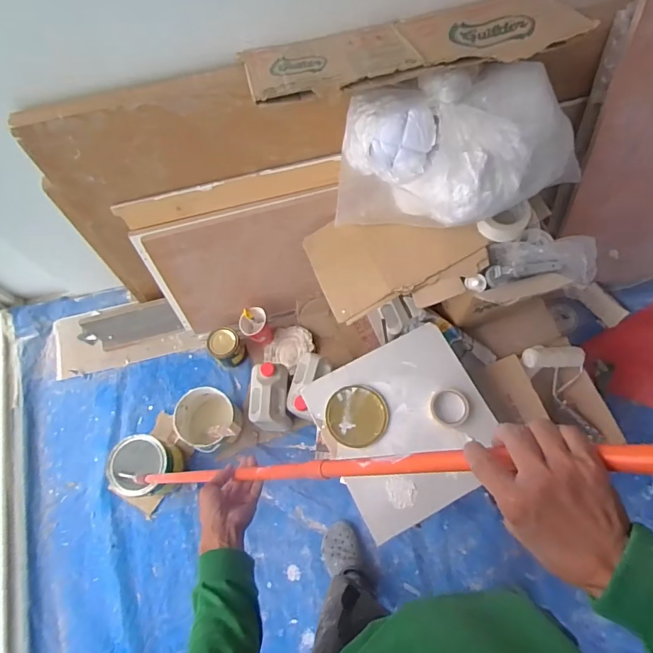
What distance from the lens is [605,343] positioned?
1.627m

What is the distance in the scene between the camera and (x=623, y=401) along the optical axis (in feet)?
5.204

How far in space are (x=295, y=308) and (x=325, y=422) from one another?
1.711 feet

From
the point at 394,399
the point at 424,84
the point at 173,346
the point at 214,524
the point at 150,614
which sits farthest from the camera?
the point at 173,346

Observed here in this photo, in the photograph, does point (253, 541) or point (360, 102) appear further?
point (253, 541)

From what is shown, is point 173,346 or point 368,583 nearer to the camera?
point 368,583

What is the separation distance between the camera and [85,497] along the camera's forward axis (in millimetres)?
1472

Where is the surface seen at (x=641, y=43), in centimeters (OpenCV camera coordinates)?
(69.7, -62.5, 102.0)

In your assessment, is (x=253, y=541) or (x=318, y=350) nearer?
(x=253, y=541)

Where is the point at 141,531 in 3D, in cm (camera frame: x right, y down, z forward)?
(-56.1, 62.1, 140.0)

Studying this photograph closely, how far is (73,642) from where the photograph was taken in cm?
131.8

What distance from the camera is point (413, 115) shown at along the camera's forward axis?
3.097ft

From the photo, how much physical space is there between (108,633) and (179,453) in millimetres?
519

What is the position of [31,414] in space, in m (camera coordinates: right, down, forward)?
(-0.937, 0.281, 1.467)

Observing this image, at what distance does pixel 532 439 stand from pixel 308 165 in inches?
39.20

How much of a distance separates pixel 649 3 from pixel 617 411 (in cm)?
119.5

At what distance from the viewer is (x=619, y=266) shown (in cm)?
157.1

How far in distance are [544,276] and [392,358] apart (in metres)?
0.414

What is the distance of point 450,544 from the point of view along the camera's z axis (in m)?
1.397

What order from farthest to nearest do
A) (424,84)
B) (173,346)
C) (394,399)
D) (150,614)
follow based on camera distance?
(173,346)
(150,614)
(394,399)
(424,84)

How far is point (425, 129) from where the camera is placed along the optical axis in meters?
0.961

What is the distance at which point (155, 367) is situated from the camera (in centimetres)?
156.6

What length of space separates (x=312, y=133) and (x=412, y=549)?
3.934 feet
